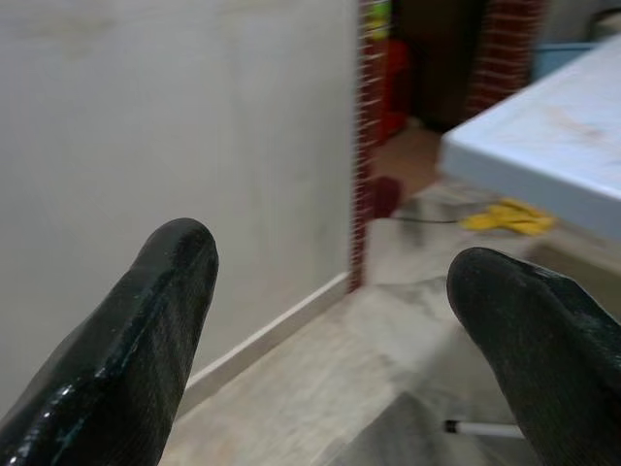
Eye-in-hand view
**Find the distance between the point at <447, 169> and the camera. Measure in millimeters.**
The depth is 447 mm.

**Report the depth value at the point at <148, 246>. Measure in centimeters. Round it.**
Roughly 9 cm from the viewpoint.

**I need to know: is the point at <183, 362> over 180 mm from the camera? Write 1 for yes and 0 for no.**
0

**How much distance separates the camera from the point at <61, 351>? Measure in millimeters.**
The depth is 58 mm.

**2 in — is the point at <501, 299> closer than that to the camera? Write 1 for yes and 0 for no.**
0

